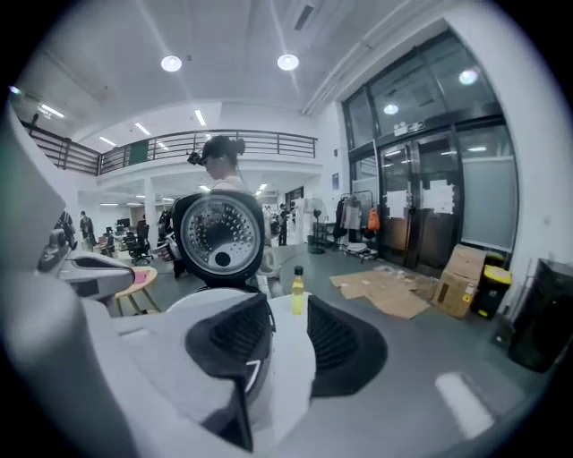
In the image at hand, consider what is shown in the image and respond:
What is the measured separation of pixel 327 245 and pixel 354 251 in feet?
3.529

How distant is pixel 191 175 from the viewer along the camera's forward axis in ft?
10.678

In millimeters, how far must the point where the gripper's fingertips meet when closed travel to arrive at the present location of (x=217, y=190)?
317

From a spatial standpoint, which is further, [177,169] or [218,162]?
[177,169]

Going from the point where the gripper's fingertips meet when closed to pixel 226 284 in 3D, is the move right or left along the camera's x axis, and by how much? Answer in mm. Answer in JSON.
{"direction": "left", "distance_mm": 181}

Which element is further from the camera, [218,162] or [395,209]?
[395,209]

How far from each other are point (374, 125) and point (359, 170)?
3.909 ft

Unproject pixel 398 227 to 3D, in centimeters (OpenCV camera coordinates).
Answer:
(224.8, -5.3, 228.5)

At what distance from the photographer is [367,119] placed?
8.317ft

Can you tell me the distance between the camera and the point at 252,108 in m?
3.395

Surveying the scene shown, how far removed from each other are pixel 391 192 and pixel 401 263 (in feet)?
4.866

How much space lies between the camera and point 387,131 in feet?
7.081

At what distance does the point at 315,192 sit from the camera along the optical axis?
4.656m

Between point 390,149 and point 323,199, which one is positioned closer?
point 390,149

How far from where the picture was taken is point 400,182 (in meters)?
2.121

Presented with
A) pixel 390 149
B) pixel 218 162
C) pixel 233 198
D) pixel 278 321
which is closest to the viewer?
pixel 233 198

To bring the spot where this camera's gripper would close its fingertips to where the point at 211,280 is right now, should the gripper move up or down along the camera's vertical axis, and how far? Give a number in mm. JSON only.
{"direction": "down", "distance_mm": 100}

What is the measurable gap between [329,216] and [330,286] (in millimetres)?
2502

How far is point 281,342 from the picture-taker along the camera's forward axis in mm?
352

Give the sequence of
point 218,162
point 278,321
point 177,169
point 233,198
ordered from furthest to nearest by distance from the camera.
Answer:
point 177,169 > point 218,162 > point 278,321 > point 233,198

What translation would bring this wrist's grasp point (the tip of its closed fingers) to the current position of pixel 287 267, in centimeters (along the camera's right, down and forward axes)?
(0.3, 71.0, 262.2)

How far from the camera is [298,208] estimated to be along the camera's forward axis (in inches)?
195.91

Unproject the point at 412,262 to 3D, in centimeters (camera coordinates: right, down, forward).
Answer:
(238.9, 62.3, 200.9)

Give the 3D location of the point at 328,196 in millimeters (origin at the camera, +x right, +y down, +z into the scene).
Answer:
(1235, -1046, 3992)

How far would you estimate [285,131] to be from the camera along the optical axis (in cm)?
381.8

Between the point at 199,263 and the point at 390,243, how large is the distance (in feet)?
10.732

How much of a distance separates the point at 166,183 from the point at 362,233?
6330mm
